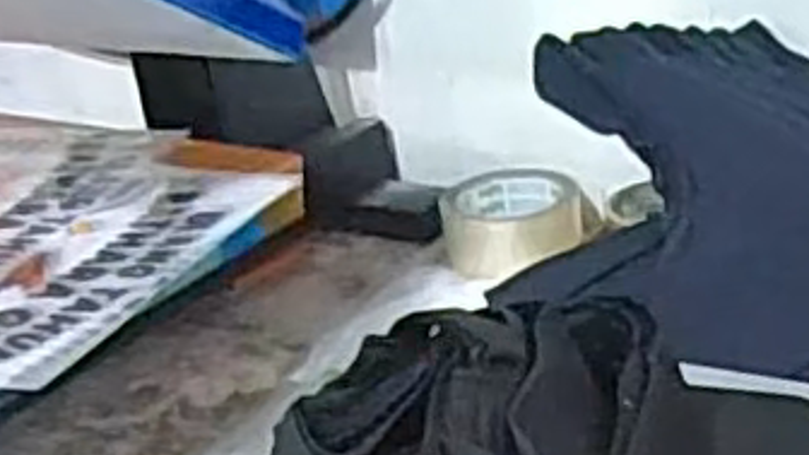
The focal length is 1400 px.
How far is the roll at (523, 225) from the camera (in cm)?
101.8
